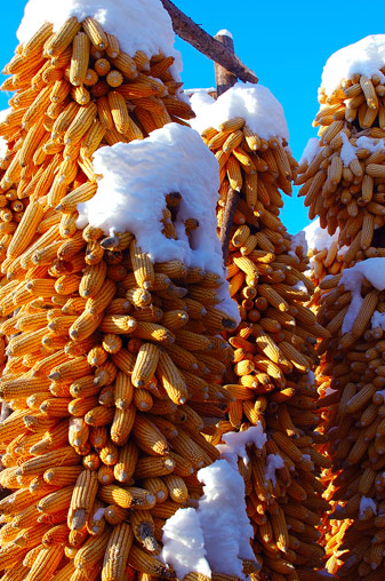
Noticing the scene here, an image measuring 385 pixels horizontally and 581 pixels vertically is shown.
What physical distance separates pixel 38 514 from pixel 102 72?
1423 mm

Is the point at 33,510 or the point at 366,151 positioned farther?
the point at 366,151

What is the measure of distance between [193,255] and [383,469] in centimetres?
193

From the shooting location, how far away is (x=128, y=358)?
6.59ft

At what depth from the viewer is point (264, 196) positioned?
322cm

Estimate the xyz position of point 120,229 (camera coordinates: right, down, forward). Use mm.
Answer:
(-216, -184, 2055)

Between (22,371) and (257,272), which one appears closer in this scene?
(22,371)

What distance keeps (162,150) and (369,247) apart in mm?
1913

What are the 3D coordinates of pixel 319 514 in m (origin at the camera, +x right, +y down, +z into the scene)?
(0.60, 1.05, 3.19)

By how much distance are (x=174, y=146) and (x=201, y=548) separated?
1.23 metres

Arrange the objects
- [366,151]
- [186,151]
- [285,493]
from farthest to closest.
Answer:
[366,151], [285,493], [186,151]

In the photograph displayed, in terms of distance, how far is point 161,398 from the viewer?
201 centimetres

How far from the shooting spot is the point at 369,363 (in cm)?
358

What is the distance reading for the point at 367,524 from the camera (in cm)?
344

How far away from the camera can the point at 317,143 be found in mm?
4128

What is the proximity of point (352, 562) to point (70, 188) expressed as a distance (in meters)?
2.45

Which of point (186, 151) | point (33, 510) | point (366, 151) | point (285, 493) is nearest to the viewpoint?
point (33, 510)

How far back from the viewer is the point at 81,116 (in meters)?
2.26

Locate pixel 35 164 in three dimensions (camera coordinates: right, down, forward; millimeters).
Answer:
(-549, -443, 2408)

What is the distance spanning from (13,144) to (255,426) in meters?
1.59

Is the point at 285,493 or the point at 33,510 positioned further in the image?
the point at 285,493

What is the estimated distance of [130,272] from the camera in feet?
6.91

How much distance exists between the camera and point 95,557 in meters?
1.82
